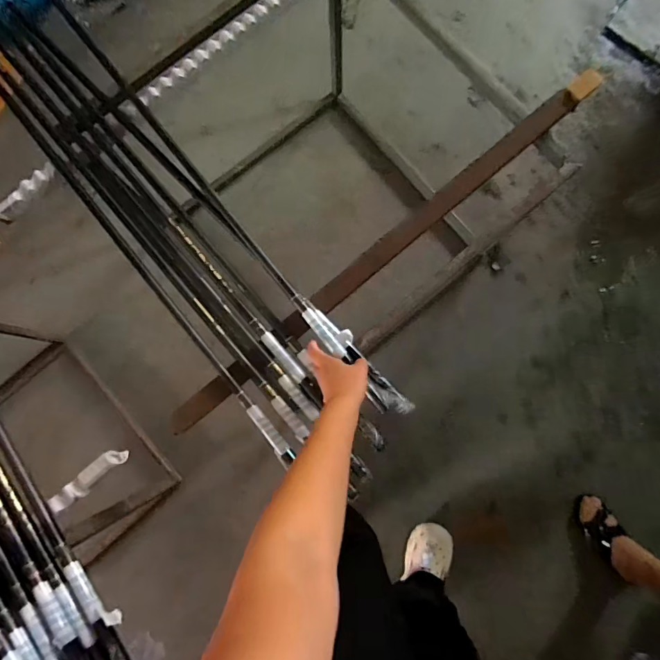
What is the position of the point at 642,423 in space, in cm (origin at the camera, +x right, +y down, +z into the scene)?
(79.0, 23.8, 105.0)

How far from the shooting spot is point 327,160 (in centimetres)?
123.3

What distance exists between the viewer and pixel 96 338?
113.6 centimetres

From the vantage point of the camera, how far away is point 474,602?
108.0 centimetres

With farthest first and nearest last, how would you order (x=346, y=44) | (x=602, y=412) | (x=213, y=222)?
(x=346, y=44)
(x=602, y=412)
(x=213, y=222)

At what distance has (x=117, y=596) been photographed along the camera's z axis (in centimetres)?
100.9

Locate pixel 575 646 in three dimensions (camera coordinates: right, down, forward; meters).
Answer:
(0.586, 0.755, 0.990)

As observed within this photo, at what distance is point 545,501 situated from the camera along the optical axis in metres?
1.097

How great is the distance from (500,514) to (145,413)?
101.7 centimetres

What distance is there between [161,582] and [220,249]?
2.826ft

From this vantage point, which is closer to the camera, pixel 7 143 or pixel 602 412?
pixel 602 412

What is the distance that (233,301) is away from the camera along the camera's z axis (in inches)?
26.89

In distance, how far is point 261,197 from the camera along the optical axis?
126.4cm

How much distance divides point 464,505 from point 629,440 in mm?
454

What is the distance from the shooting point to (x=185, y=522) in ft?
3.593

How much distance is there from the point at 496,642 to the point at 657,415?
2.274 feet

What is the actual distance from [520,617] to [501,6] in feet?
5.581

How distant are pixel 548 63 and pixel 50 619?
1.761m

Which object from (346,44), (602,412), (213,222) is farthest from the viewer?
(346,44)

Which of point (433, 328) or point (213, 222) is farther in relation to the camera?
point (433, 328)

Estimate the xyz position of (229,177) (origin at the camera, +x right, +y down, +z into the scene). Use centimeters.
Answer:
(-29.8, -45.0, 122.6)

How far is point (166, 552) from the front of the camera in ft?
3.478

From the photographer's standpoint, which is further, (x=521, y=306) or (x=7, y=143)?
(x=7, y=143)
